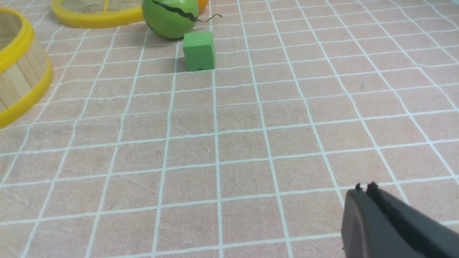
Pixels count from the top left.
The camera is 0.225 m above the table.
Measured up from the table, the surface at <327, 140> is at 0.000 m.
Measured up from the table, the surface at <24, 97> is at 0.017 m.
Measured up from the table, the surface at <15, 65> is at 0.052 m.
